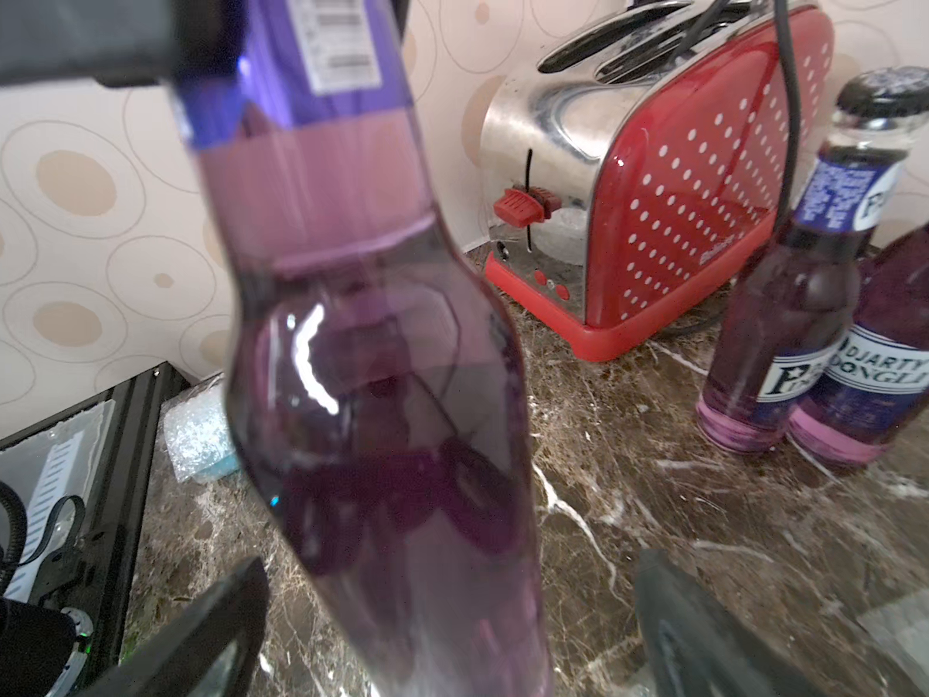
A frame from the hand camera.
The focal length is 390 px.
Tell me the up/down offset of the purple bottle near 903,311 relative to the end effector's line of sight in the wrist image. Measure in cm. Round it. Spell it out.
up two centimetres
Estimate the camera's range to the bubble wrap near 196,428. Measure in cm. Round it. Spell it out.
thirty-three centimetres
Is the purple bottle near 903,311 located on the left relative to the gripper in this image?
no
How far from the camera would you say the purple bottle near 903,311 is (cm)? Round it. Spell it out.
eighteen centimetres
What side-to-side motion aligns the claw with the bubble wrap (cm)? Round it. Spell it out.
left twenty-two centimetres
